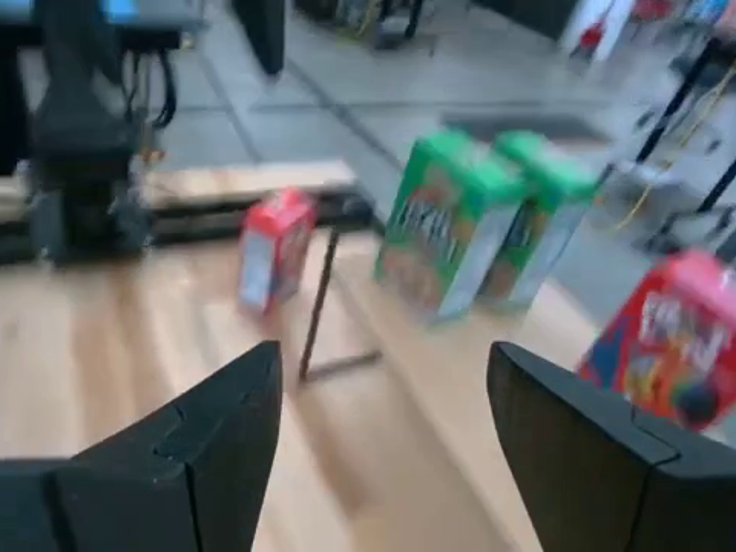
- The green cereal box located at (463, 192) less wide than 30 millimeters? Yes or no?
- No
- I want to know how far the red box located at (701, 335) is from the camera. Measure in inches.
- 10.1 inches
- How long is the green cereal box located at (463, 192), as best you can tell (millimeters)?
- 123 millimeters
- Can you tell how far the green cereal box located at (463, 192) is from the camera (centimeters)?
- 31.5 centimeters
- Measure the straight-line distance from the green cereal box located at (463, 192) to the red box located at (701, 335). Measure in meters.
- 0.151 meters
